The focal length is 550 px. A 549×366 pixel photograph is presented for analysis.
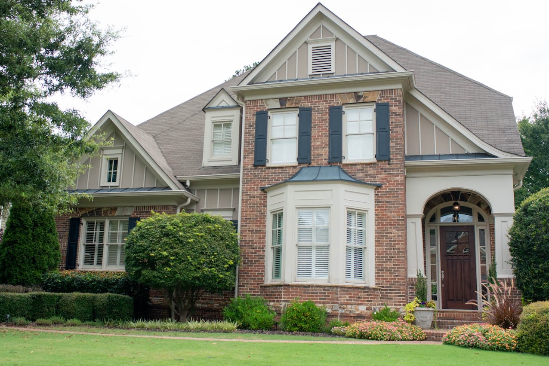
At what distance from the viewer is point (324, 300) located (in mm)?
13414

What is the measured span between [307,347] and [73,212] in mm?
10514

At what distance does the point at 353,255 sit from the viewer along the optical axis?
1379 cm

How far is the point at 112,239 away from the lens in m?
17.2

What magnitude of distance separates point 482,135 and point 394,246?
469 cm

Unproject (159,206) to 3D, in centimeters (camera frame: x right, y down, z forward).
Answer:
(-348, 72, 1680)

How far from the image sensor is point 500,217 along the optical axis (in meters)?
14.2

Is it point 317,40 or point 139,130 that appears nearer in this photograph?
point 317,40

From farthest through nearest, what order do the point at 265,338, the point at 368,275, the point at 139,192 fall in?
the point at 139,192
the point at 368,275
the point at 265,338

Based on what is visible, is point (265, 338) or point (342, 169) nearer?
point (265, 338)

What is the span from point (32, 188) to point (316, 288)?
6.87 m

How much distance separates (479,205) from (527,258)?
3.88m

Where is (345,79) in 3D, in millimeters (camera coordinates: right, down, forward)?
(1912, -2789, 14751)

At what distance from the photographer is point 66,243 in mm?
17487

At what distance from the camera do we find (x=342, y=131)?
48.7 feet

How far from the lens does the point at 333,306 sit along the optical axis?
13.4 metres

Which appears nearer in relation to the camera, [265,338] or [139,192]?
[265,338]

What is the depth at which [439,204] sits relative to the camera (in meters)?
16.4

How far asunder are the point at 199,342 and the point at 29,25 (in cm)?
796

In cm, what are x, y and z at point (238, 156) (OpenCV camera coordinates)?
(-111, -82, 1713)

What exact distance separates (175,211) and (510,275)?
9.45 metres

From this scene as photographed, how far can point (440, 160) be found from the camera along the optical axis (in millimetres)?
14577

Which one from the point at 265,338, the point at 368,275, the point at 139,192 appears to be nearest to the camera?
the point at 265,338
